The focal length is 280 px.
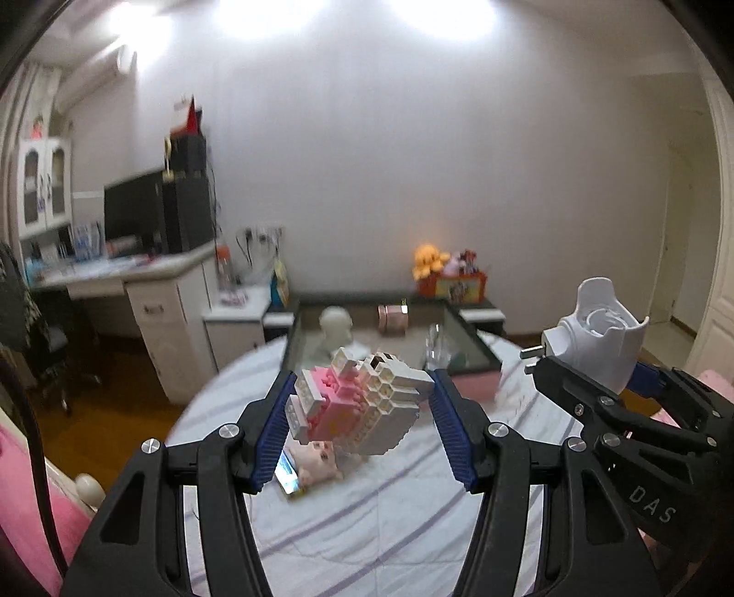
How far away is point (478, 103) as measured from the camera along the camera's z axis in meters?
1.165

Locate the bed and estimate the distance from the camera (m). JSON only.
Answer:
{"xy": [367, 528], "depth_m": 0.179}

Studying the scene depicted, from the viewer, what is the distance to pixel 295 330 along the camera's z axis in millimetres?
423

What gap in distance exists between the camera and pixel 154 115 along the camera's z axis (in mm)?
1049

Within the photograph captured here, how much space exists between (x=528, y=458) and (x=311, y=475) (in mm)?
214

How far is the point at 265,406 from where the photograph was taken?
84mm

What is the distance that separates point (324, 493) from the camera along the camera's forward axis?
8.37 inches

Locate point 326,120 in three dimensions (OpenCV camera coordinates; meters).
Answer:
(-0.167, -0.903, 1.187)

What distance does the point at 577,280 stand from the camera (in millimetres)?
1595

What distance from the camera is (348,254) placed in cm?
145.5

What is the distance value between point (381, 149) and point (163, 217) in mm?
1088

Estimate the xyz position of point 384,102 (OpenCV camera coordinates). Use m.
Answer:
(0.120, -1.006, 1.165)

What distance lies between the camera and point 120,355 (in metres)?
1.461

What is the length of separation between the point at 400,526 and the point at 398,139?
4.826ft

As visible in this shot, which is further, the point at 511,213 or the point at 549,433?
the point at 511,213

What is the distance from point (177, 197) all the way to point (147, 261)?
12.55 inches

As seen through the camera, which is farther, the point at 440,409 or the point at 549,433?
the point at 549,433

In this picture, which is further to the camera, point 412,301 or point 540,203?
point 540,203
